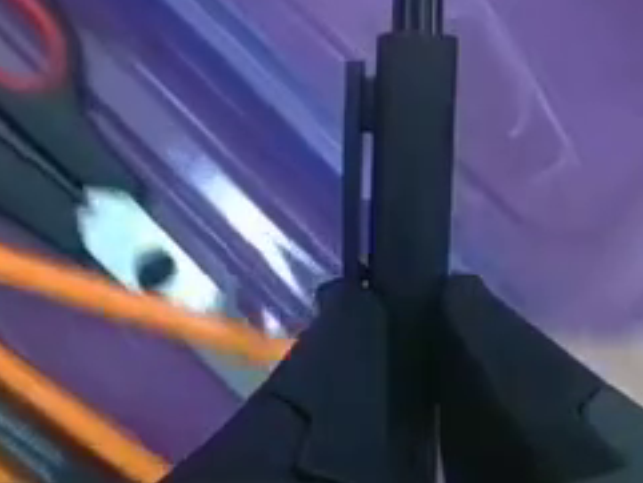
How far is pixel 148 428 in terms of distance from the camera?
21.1 cm

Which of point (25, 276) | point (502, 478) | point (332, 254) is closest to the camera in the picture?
point (502, 478)

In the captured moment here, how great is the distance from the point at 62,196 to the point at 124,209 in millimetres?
15

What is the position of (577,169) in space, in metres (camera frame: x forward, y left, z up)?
(0.236, -0.070, 0.020)

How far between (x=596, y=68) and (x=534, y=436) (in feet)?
0.646

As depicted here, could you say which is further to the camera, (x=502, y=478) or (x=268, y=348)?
(x=268, y=348)

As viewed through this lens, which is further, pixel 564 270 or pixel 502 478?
pixel 564 270

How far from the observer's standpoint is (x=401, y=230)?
10.0cm

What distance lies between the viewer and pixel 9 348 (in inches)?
8.23

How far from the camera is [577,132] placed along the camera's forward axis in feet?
0.782

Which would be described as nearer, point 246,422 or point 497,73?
point 246,422

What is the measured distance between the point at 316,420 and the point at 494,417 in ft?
0.048

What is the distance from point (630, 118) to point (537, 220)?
0.136ft

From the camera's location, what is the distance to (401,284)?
9.9 centimetres

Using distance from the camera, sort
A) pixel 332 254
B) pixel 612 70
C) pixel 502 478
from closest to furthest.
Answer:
pixel 502 478, pixel 332 254, pixel 612 70

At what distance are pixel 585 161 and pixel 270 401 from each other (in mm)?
184

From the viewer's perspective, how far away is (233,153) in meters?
0.222

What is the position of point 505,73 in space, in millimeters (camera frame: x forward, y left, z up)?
(239, -51, 47)

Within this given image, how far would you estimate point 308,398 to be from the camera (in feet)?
0.240

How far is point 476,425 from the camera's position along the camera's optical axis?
76 millimetres

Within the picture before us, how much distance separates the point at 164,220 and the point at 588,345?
0.116 m

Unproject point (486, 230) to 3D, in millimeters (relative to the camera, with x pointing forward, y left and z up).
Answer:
(229, -43, 3)

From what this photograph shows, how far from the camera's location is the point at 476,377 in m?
0.078
